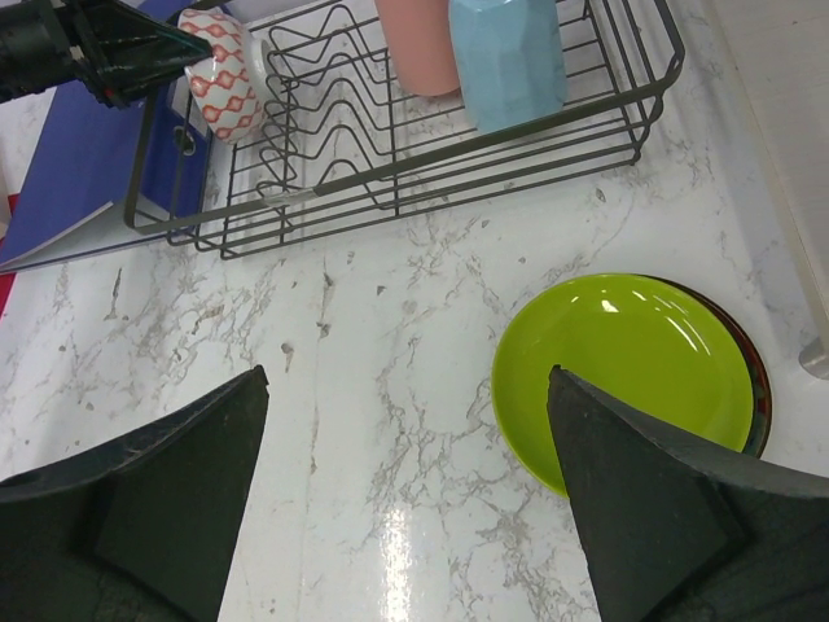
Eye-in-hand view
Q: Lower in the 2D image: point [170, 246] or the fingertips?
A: The fingertips are lower in the 2D image.
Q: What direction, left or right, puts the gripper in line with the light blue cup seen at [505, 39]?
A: Right for the light blue cup seen at [505, 39].
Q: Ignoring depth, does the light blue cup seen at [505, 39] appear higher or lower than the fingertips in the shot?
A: The light blue cup seen at [505, 39] is higher in the shot.
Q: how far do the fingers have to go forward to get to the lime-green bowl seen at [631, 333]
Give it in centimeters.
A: The lime-green bowl seen at [631, 333]: 12.4 cm.
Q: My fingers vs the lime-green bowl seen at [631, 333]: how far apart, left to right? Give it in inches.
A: Roughly 5.8 in to the right for the lime-green bowl seen at [631, 333].
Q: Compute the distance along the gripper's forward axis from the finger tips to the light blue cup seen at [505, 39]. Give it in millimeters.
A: 277 mm or so.
